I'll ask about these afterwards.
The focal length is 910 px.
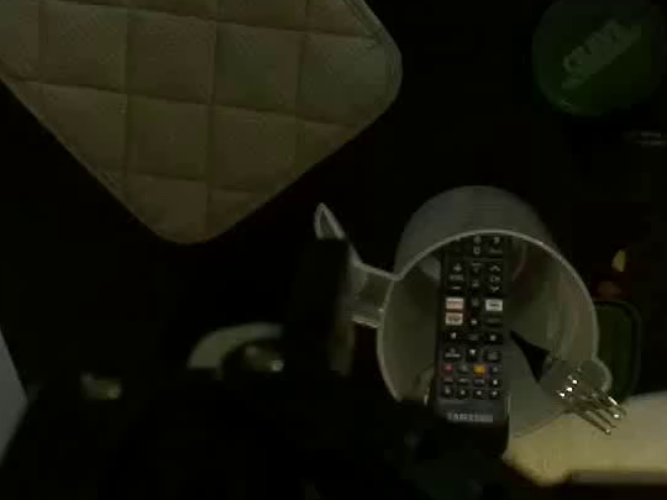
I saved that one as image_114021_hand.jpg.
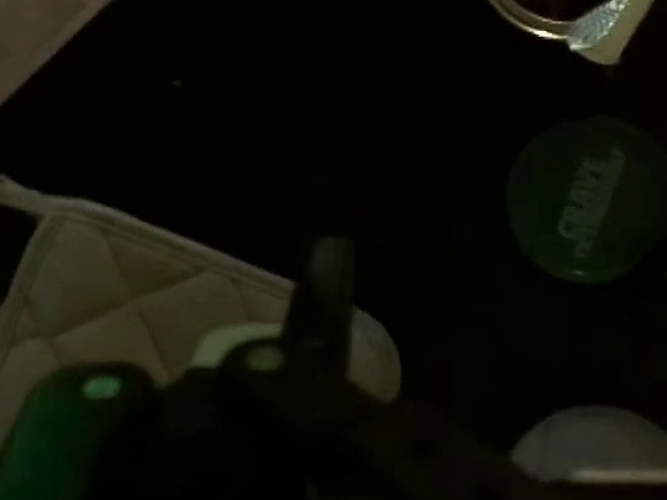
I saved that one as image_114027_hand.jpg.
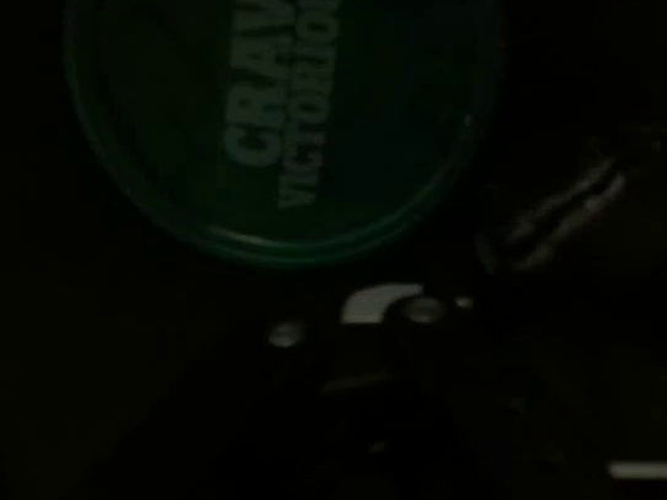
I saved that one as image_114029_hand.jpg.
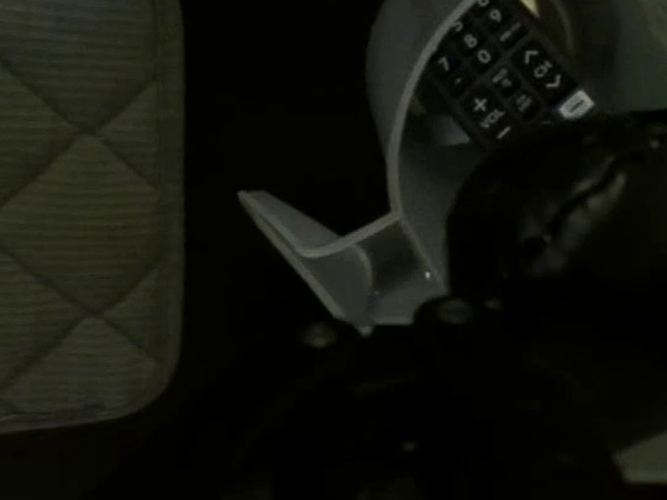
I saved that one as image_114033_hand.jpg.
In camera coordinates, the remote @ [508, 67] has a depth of 31.8 cm.
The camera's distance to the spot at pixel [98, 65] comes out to 32.5 cm.
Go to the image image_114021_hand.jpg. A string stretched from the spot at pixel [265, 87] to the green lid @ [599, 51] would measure 21.3 cm.
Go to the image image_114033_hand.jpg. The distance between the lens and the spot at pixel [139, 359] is 38.8 cm.
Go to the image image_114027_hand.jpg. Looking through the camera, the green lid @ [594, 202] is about 45.4 cm away.
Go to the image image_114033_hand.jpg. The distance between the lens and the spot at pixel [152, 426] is 40.7 cm.
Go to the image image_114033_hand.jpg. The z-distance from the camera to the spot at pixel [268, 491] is 10.2 cm.
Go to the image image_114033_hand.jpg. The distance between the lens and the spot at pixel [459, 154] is 34.5 cm.
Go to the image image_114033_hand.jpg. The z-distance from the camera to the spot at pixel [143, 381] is 39.3 cm.
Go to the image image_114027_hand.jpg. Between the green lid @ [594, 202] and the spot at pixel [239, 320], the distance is 19.4 cm.
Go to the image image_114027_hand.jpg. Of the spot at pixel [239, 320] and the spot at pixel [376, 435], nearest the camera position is the spot at pixel [376, 435].
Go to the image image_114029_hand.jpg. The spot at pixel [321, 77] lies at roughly 18.2 cm from the camera.
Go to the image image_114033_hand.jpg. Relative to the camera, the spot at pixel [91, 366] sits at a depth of 38.3 cm.
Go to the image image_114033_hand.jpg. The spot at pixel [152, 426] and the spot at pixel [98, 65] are 16.3 cm apart.
